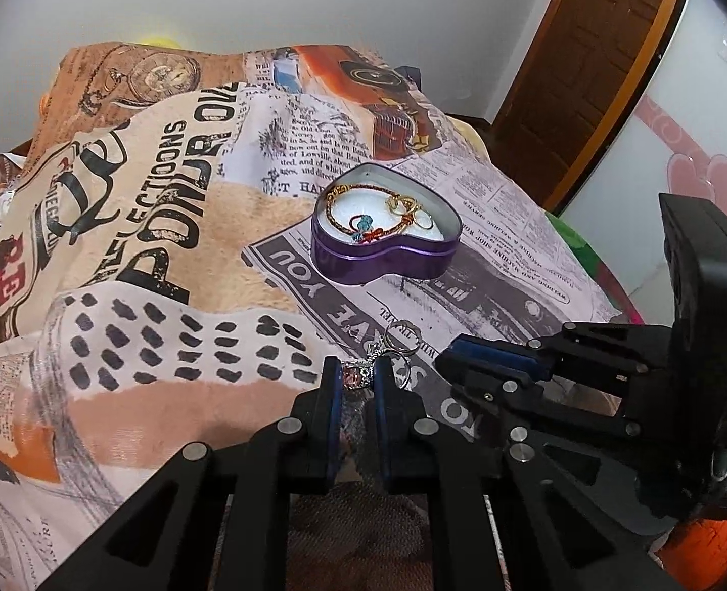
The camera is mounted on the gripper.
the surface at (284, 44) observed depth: 98.5 centimetres
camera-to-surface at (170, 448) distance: 8.6 centimetres
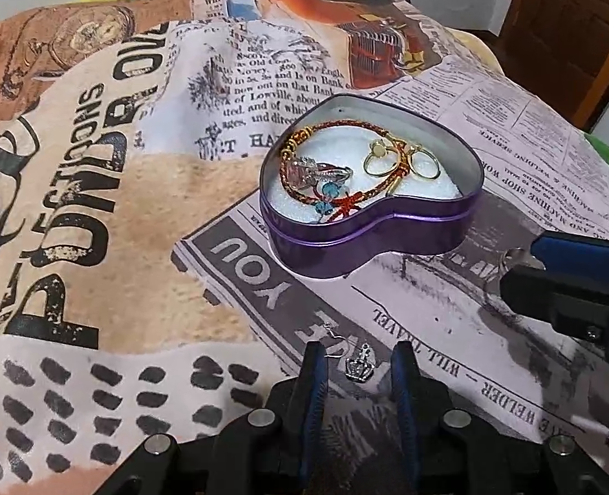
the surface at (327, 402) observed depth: 11.4 centimetres
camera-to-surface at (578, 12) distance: 101.9 centimetres
